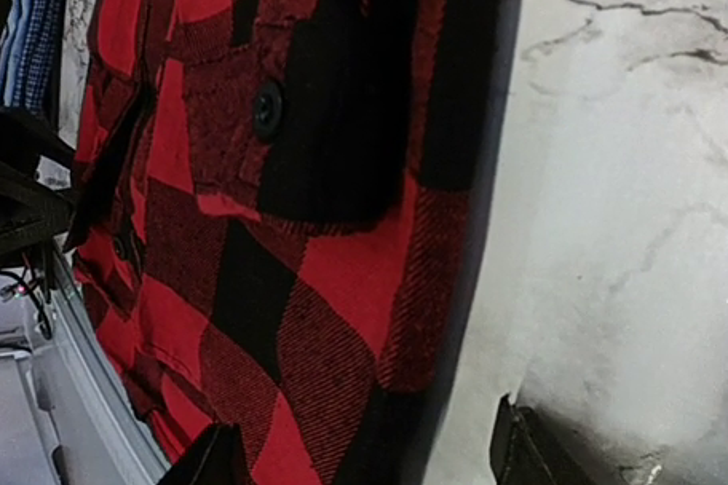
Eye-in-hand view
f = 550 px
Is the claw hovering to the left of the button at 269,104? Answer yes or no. no
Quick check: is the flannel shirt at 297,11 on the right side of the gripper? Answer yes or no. no
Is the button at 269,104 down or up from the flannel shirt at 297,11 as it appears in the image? down
